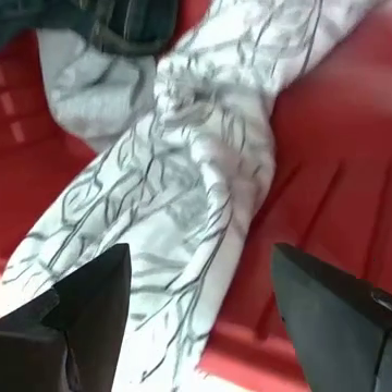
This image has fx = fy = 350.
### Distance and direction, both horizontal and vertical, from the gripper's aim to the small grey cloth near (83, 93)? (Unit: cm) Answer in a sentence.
Adjust 8.9 cm to the left and 3.7 cm up.

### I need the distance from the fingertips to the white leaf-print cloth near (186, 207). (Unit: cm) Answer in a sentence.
Distance is 8.0 cm.

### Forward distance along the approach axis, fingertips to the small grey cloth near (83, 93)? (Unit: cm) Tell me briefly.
Looks like 24.3 cm.

